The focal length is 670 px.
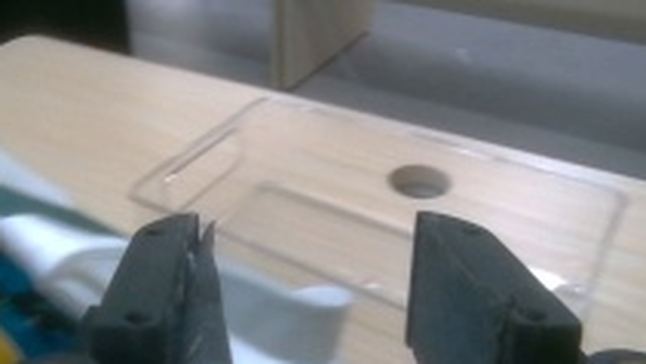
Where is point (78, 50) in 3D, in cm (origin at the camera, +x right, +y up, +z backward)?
(-28.6, 15.4, -76.1)

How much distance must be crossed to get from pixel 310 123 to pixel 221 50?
5.689ft

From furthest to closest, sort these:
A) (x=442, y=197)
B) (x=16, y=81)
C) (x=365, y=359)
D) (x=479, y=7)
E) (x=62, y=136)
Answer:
1. (x=479, y=7)
2. (x=16, y=81)
3. (x=62, y=136)
4. (x=442, y=197)
5. (x=365, y=359)

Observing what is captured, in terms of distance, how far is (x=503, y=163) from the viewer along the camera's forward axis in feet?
1.896

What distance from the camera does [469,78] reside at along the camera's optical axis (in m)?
2.141

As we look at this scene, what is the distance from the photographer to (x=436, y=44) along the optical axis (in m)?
2.346

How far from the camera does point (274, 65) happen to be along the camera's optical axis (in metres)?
2.023

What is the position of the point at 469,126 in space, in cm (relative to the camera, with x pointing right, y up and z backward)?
(39.6, 14.9, -190.1)

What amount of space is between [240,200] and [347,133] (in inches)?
5.38

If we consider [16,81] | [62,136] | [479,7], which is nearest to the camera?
[62,136]

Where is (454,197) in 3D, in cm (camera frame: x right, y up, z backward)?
(10.1, -1.3, -53.7)

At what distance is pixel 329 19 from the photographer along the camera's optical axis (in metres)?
2.068

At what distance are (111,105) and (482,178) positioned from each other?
0.358 meters

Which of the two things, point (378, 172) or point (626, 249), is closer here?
point (626, 249)

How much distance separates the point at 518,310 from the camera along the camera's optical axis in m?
0.075

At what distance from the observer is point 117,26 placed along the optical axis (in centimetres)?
162.8

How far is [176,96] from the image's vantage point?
67.0cm

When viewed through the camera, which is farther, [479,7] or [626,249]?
[479,7]

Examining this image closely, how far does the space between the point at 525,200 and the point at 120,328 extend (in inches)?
19.71

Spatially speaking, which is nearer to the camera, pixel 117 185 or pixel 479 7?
pixel 117 185

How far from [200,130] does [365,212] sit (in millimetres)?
193

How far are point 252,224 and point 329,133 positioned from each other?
0.149 meters

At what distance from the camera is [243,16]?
2522 mm
